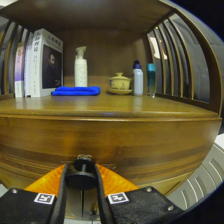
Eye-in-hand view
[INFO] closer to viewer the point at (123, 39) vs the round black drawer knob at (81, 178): The round black drawer knob at (81, 178).
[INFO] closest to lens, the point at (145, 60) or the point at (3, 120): The point at (3, 120).
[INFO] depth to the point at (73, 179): 0.089 m.
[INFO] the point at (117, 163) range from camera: 0.129 m.
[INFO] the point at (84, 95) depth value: 0.309 m.
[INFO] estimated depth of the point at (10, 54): 0.219 m.
